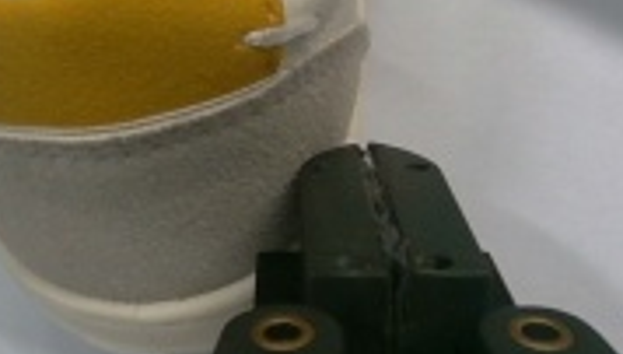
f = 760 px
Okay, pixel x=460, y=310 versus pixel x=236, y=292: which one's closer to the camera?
Pixel x=460, y=310

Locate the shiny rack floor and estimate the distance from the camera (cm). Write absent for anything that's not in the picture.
absent

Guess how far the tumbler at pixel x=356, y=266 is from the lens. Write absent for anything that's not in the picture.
absent

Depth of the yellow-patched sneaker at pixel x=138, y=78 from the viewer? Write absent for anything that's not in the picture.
7.7 cm

